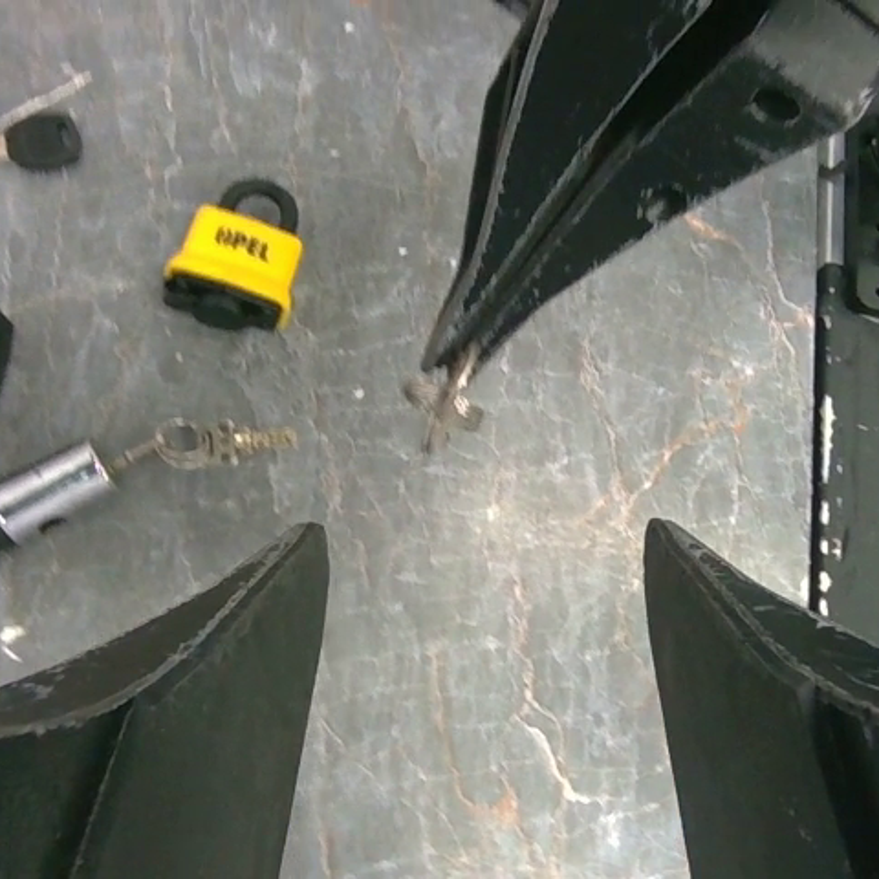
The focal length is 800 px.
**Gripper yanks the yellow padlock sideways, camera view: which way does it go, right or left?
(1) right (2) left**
(1) right

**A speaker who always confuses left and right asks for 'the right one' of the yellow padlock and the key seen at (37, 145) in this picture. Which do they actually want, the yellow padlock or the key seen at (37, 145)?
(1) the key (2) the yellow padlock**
(1) the key

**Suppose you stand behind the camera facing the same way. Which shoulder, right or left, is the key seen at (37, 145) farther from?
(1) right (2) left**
(1) right

